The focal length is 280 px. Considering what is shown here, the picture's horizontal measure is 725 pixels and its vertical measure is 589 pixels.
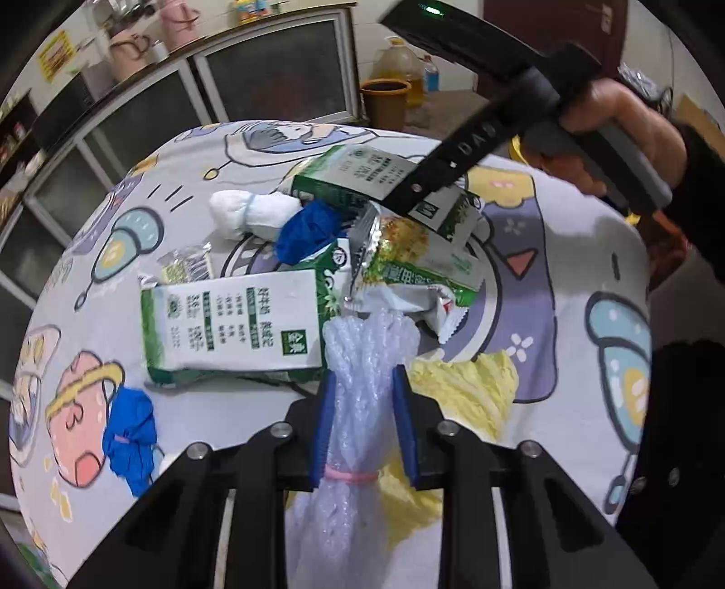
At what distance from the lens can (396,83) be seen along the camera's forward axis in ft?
3.641

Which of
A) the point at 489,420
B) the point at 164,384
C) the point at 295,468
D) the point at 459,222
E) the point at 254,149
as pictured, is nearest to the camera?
the point at 295,468

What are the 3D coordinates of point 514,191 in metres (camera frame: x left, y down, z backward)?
(-0.151, -0.116, -0.229)

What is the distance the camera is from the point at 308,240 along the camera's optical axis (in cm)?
18.4

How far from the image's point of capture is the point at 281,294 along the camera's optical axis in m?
0.146

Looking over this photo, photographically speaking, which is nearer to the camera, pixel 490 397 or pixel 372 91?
pixel 490 397

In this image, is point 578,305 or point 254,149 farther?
point 254,149

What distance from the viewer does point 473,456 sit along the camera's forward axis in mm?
64

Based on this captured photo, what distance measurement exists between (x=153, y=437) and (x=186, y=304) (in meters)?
0.109

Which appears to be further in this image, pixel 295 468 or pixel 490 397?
pixel 490 397

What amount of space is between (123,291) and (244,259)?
0.160m

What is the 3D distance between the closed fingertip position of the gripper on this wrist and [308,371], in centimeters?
3.7

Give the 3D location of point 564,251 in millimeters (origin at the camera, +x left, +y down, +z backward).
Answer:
(-172, -49, -189)

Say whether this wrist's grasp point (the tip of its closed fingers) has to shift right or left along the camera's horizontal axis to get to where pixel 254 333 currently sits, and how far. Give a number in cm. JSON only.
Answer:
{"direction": "left", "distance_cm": 5.9}

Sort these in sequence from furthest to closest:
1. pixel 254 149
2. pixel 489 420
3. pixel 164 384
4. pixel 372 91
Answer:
pixel 372 91
pixel 254 149
pixel 164 384
pixel 489 420

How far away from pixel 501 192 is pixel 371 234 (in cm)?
16.5

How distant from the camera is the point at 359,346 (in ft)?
0.427

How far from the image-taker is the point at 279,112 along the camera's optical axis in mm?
989

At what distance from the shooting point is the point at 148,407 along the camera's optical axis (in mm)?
150

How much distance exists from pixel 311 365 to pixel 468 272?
11.4 centimetres

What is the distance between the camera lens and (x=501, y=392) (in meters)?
0.133

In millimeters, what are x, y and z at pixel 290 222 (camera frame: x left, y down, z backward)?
(53, -63, -192)

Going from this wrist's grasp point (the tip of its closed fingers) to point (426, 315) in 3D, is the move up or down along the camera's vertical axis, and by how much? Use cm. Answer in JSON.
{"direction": "up", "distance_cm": 3.1}

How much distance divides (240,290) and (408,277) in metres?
0.095

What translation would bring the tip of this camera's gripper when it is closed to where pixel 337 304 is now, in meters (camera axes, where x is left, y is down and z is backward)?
(0.014, -0.037, -0.027)

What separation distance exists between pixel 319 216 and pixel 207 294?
0.096 metres

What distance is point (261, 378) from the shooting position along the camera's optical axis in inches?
6.56
